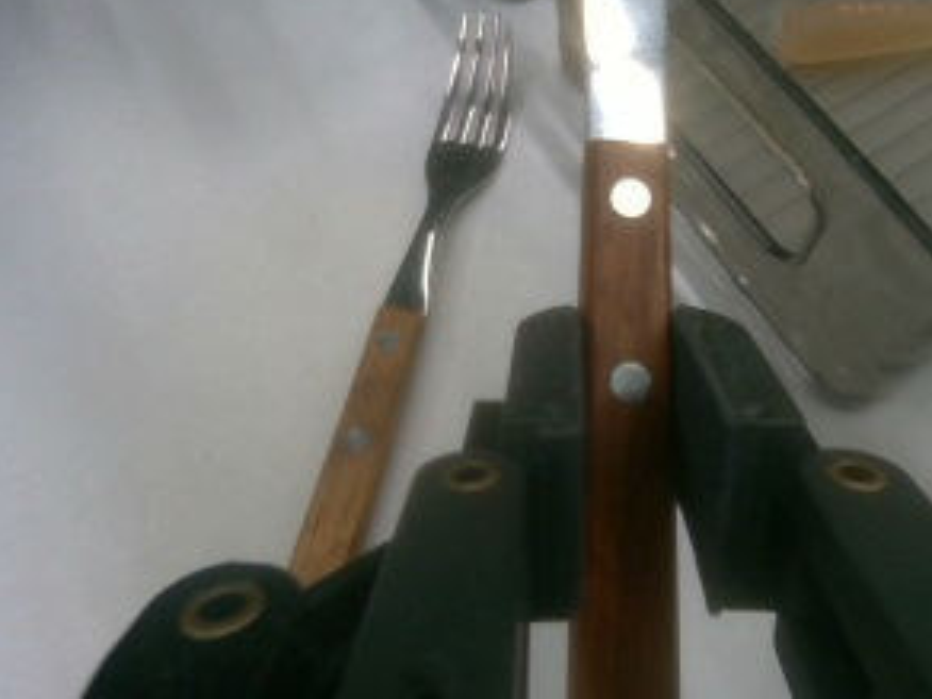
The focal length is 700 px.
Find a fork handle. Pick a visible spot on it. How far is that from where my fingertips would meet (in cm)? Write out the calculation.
Where the fingertips would meet: at (619, 356), depth ~ 11.2 cm
Fork handle: at (368, 419), depth ~ 17.8 cm
Ahead = object depth - fingertip depth = 17.8 - 11.2 = 6.6 cm
Right of the fingertips ~ -5.9 cm
Down from the fingertips ~ 2.0 cm
Distance = sqrt(ahead**2 + right**2 + down**2) = sqrt(6.6**2 + (-5.9)**2 + 2.0**2) = 9.1 cm
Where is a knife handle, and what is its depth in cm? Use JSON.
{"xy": [623, 633], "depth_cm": 8.2}
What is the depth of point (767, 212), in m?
0.21
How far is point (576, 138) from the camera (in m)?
0.22
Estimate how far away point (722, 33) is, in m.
0.14
